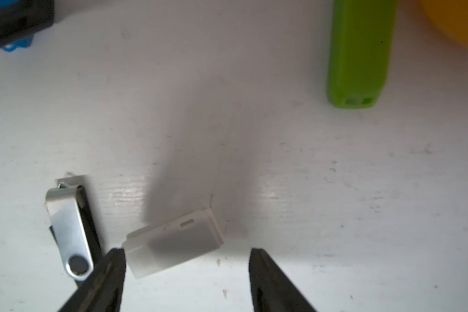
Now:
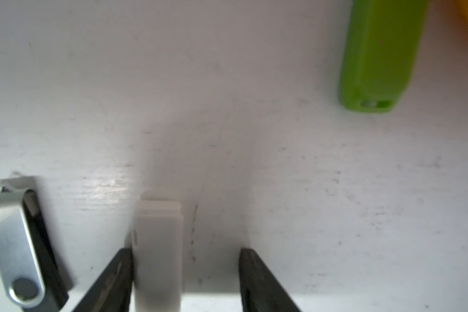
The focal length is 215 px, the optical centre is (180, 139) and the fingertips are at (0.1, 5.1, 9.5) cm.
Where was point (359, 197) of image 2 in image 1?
[356, 183]
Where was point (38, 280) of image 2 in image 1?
[88, 258]
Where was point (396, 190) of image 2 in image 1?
[390, 176]
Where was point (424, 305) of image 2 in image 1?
[431, 284]
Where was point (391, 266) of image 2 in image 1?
[393, 247]
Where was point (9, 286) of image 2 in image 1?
[66, 262]
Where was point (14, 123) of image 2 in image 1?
[68, 135]
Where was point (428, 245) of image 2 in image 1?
[428, 227]
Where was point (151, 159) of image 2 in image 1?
[172, 157]
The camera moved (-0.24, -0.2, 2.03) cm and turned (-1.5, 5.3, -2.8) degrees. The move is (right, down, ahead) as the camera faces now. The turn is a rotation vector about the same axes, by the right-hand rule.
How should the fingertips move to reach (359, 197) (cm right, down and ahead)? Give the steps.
Same point in image 1: (356, 183)
Lens distortion: small
With the camera's turn undone = (356, 183) rotated by (1.5, -5.3, 2.8) degrees = (322, 182)
Disparity in x = 322 - 359 = -37 px
Pixels from centre = 322 - 180 = 142 px
Depth = (focal length * move right - pixels from centre * move ahead) / disparity = (215 * (-0.24) - 142 * 2.03) / (-37) = (-51.6 - 288.26) / (-37) = -339.86 / (-37) = 9.2 cm
Right of the camera: about 7.7 cm
Down from the camera: about 2.3 cm
Offset = (right, down, depth) - fingertips = (7.7, 2.3, 9.2) - (0.1, 5.1, 9.5) = (7.6, -2.8, -0.3) cm
Would the fingertips close on that exact spot? no
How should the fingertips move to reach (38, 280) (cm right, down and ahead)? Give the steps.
Same point in image 1: (88, 258)
Lens distortion: small
With the camera's turn undone = (88, 258) rotated by (1.5, -5.3, 2.8) degrees = (59, 251)
Disparity in y = 251 - 280 = -29 px
Pixels from centre = 251 - 139 = 112 px
Depth = (focal length * move down - pixels from centre * move ahead) / disparity = (215 * (-0.2) - 112 * 2.03) / (-29) = (-43 - 227.36) / (-29) = -270.36 / (-29) = 9.3 cm
Right of the camera: about -6.2 cm
Down from the camera: about 5.7 cm
Offset = (right, down, depth) - fingertips = (-6.2, 5.7, 9.3) - (0.1, 5.1, 9.5) = (-6.3, 0.6, -0.2) cm
Would the fingertips close on that exact spot? no
